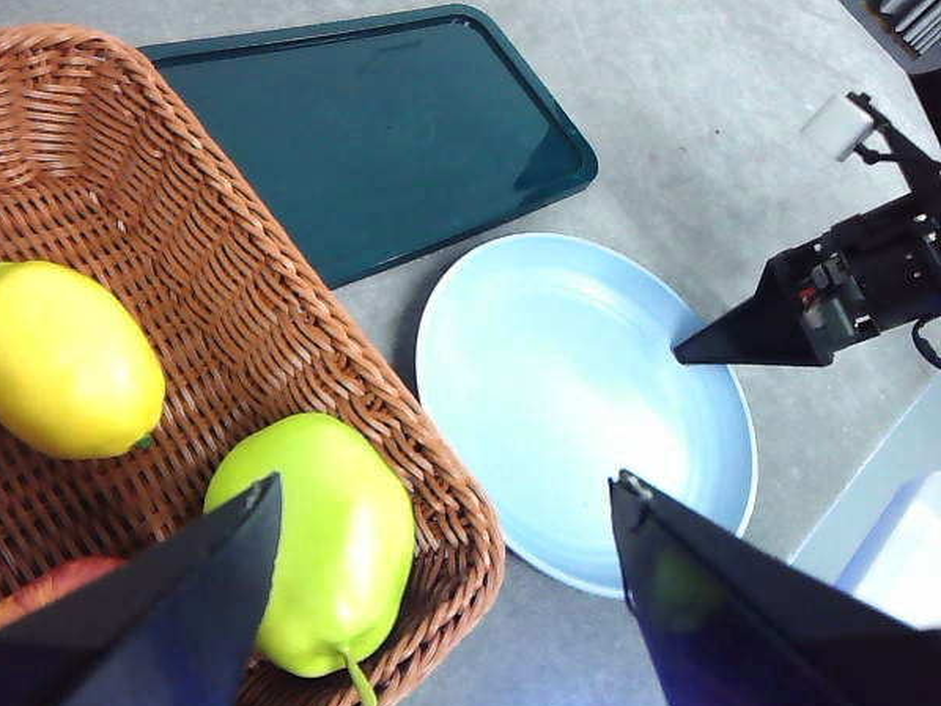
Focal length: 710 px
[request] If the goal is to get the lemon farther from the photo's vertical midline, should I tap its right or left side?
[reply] Right.
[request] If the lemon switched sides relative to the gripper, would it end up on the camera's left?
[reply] No.
